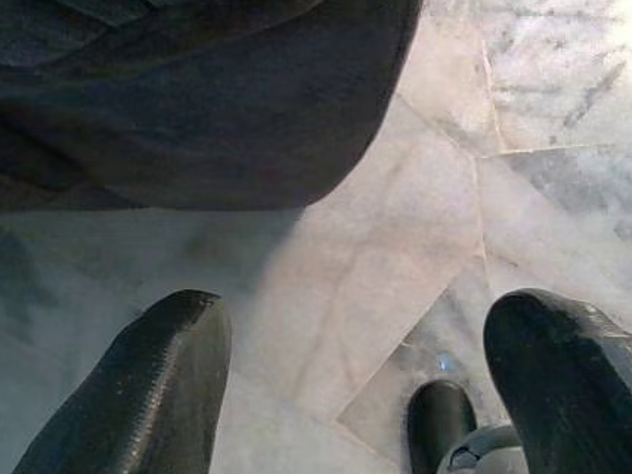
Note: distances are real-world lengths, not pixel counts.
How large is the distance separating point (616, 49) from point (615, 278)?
249mm

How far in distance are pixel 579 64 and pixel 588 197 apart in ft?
0.479

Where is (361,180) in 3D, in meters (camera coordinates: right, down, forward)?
(0.050, -0.060, 0.661)

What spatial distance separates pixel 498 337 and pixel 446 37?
63.1 cm

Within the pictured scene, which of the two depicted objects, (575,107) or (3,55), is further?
(575,107)

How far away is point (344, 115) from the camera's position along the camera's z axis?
31.9 centimetres

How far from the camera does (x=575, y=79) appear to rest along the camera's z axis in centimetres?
65.8

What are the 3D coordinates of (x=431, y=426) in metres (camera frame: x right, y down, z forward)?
(0.115, 0.187, 0.585)

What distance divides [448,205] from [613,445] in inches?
23.56

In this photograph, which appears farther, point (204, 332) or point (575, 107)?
point (575, 107)

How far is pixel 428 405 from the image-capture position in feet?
1.960

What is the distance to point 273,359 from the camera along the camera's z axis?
64.4 centimetres

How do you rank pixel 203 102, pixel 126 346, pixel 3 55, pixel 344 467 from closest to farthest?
pixel 126 346, pixel 3 55, pixel 203 102, pixel 344 467

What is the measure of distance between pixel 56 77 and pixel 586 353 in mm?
164

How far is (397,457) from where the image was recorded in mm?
617

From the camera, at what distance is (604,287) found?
0.626 metres

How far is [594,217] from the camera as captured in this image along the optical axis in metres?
0.636

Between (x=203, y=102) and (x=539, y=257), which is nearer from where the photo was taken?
(x=203, y=102)

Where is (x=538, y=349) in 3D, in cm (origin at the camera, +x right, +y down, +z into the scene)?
(3.2, 1.6, 8.4)

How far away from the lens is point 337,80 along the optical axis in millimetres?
271

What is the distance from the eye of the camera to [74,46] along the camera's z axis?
15.7 cm

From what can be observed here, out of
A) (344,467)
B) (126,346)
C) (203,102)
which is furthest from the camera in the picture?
(344,467)
